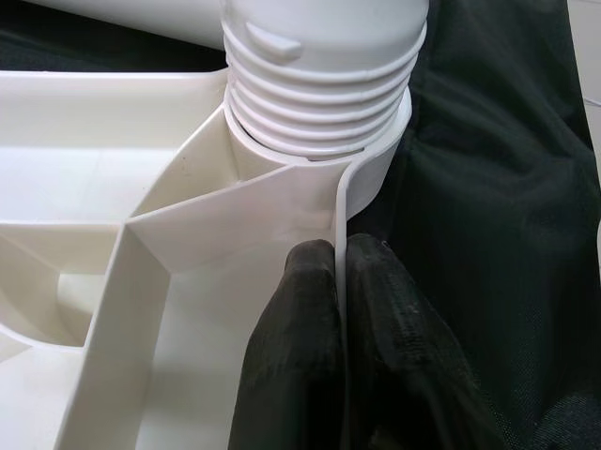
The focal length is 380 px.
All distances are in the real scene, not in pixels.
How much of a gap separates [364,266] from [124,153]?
0.470 feet

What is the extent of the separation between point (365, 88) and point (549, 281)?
87 mm

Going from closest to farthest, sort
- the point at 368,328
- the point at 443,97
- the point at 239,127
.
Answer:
the point at 368,328 < the point at 239,127 < the point at 443,97

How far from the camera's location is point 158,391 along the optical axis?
0.12m

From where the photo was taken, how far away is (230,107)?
11.9 centimetres

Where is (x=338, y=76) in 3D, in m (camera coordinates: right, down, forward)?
(0.008, -0.034, 0.089)

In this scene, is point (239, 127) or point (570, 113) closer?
point (239, 127)

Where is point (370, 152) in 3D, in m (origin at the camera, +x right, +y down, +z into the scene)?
(0.019, -0.022, 0.114)

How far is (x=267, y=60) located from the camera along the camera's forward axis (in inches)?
3.53

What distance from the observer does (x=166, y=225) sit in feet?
0.39

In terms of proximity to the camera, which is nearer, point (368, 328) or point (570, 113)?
point (368, 328)

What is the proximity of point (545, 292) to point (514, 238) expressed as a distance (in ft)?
0.07

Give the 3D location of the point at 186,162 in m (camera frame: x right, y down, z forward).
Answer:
(-0.043, -0.022, 0.137)

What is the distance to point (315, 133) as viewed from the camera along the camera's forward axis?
0.345 feet

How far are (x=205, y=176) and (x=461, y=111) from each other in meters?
0.11

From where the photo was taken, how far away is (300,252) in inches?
3.18

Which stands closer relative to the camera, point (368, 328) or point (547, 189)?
point (368, 328)

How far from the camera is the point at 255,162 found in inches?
4.73

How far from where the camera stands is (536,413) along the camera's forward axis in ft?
0.35

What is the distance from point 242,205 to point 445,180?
7.6 centimetres

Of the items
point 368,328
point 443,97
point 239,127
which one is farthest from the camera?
point 443,97

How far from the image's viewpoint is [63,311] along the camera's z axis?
13.6 cm

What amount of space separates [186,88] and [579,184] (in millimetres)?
152
